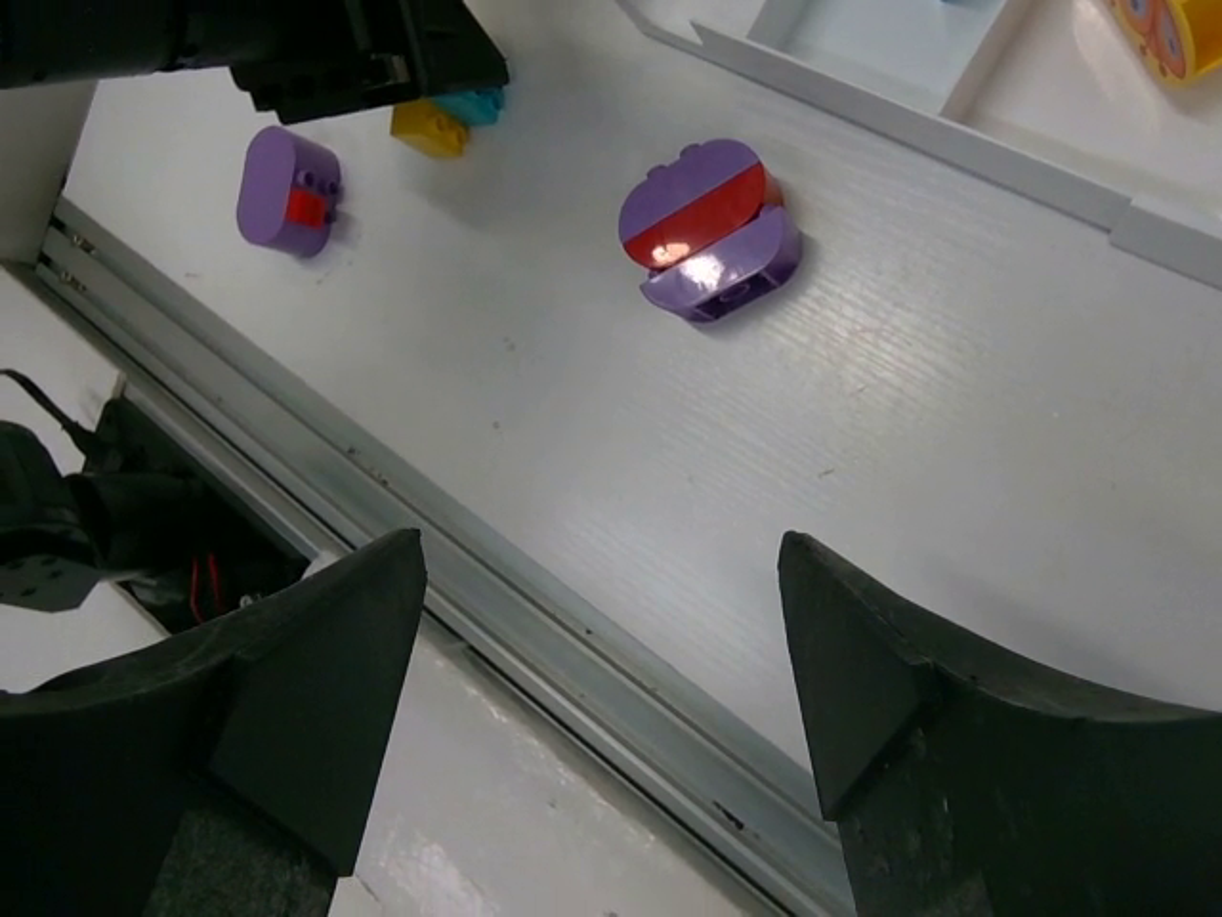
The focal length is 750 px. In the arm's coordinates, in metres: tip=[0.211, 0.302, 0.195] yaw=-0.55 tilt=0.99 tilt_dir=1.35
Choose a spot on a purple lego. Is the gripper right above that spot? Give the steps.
Purple lego: pixel (291, 180)
Where the gripper would land: (806, 514)
Gap right in the picture ≈ -0.253 m
Gap up in the picture ≈ 0.168 m
Picture right, in the arm's axes = (cos(yaw), sin(yaw)) = (cos(-0.55), sin(-0.55)) = (0.853, -0.523)
Picture up, in the arm's axes = (-sin(yaw), cos(yaw)) = (0.523, 0.853)
Move = gap right × picture right + gap up × picture up = -0.253 × (0.853, -0.523) + 0.168 × (0.523, 0.853) = (-0.128, 0.276) m
Target = tip + move = (0.211, 0.302) + (-0.128, 0.276) = (0.083, 0.578) m
Length of the move = √((-0.128)² + 0.276²) = 0.304 m
Lined up (within 0.02 m)? 0.304 ≥ 0.02, so no
